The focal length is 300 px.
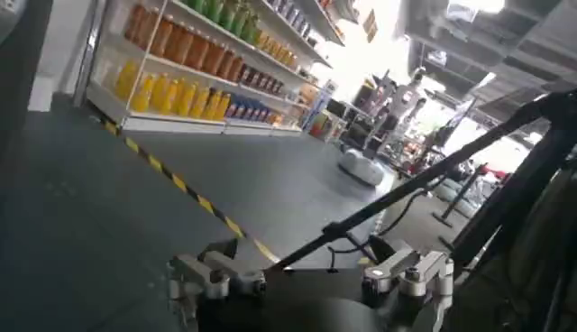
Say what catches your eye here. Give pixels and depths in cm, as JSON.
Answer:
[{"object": "black tripod", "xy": [433, 177], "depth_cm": 53.9}]

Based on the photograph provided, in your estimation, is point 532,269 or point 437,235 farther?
point 437,235

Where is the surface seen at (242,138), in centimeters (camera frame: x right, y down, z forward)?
(-49.4, -32.8, 295.8)

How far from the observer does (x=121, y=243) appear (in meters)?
0.974

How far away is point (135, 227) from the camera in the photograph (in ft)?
3.523

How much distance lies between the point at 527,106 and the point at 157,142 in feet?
6.043

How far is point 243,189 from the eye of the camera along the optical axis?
186.3 cm

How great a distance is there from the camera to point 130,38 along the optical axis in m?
1.731

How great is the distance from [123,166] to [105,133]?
1.102 feet

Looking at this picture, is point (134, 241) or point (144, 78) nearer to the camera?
point (134, 241)

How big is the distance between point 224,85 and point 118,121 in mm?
1013

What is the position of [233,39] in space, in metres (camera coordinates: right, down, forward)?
(-0.427, -0.972, 2.186)

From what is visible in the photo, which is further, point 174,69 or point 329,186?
point 329,186

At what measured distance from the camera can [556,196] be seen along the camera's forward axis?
0.492 metres

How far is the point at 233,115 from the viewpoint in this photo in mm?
2862

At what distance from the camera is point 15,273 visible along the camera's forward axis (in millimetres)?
718

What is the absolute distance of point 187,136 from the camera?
7.228 feet

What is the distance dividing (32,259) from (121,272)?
214 millimetres
